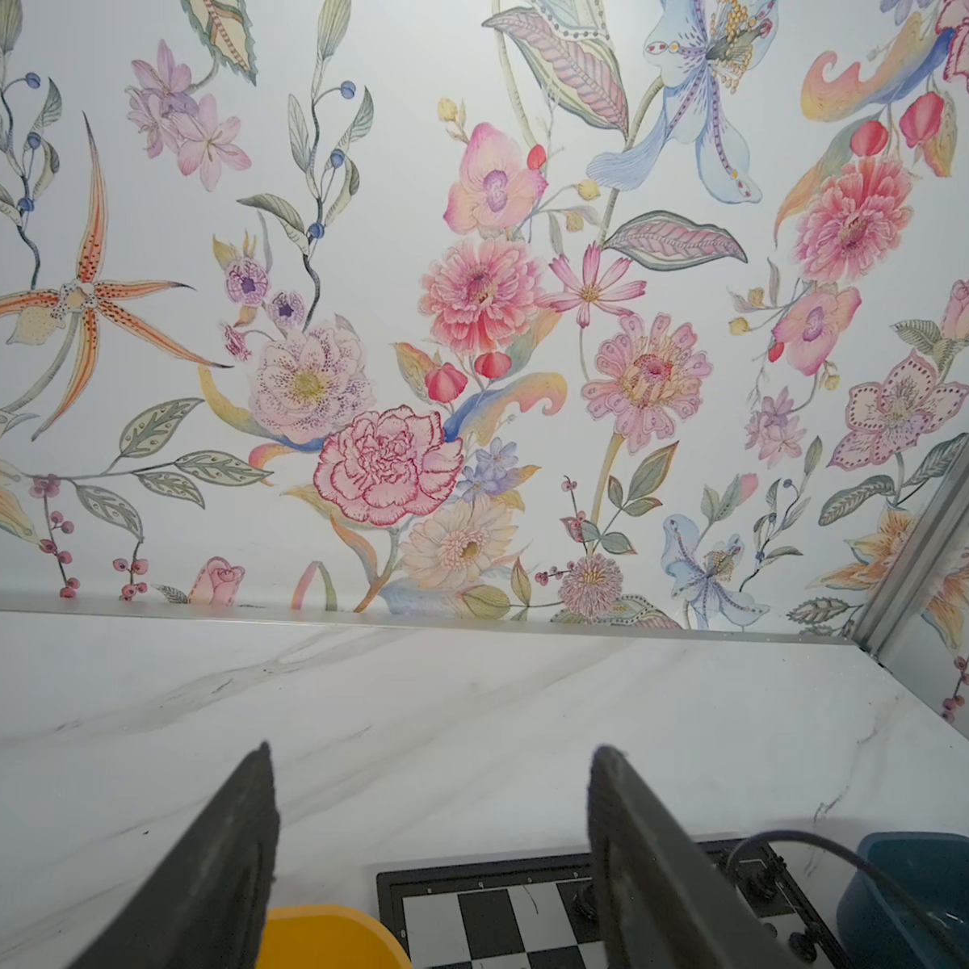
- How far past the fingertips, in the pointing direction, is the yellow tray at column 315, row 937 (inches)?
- 3.7in
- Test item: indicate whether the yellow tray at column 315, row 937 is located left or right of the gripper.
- left
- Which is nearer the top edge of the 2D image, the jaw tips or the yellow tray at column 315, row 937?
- the jaw tips
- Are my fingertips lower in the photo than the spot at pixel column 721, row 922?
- no
